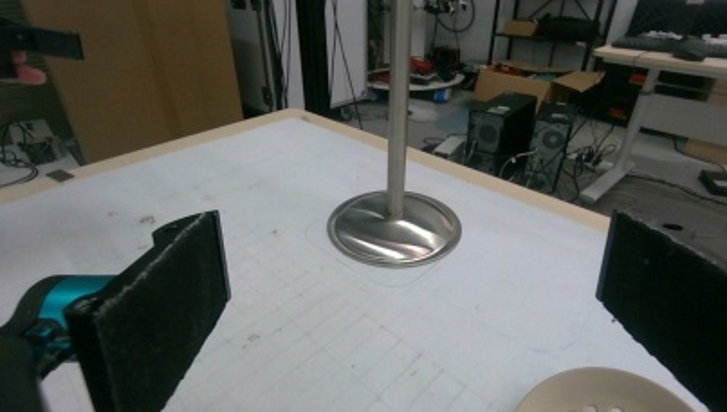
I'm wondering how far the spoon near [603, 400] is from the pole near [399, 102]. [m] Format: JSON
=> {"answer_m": 0.27}
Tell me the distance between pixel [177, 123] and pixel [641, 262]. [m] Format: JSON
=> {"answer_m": 2.08}
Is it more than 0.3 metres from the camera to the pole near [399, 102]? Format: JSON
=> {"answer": true}
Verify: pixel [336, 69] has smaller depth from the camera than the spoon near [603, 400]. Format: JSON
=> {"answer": false}
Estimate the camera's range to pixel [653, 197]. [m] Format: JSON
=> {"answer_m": 1.68}
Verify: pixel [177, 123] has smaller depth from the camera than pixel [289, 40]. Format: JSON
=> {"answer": false}
